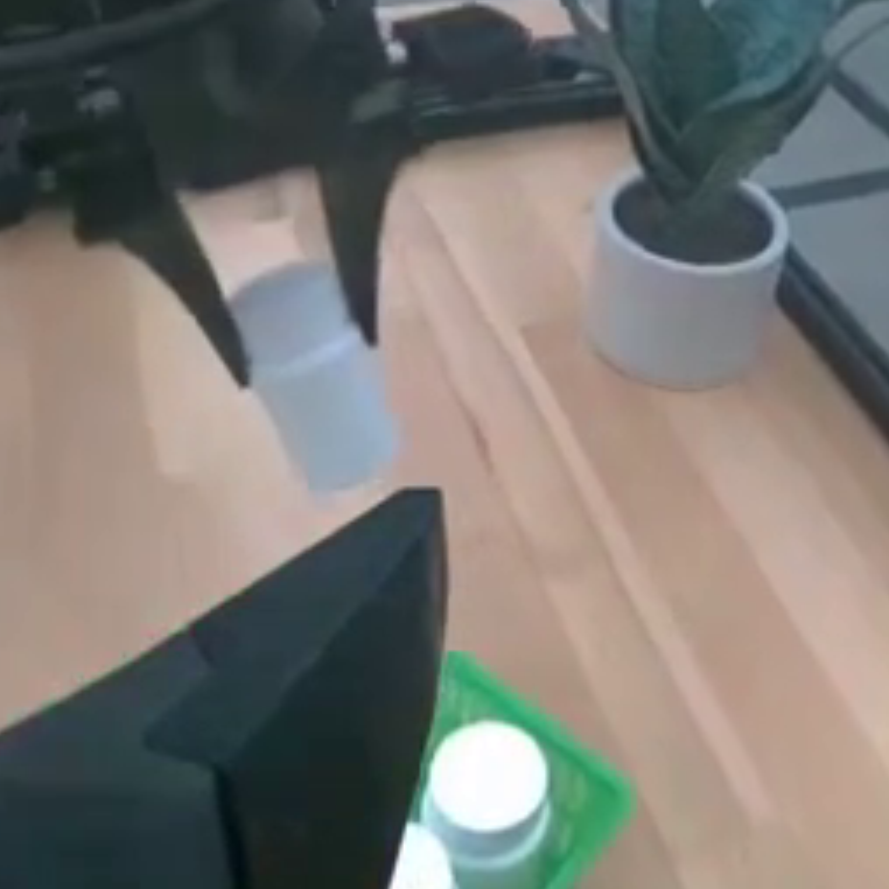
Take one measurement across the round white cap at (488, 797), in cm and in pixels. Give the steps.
True size ≈ 3.4 cm
Opposite edges: (488, 722), (488, 838)
Size in pixels = 838 - 722 = 116 px
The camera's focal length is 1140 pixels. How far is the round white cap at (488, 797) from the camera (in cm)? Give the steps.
Distance = focal length * true size / size in pixels = 1140 * 3.4 / 116 = 33.4 cm
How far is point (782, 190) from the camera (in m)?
2.33
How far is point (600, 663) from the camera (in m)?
0.46
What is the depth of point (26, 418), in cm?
53.1
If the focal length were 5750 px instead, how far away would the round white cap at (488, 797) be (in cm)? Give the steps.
Distance = focal length * true size / size in pixels = 5750 * 3.4 / 116 = 168.5 cm
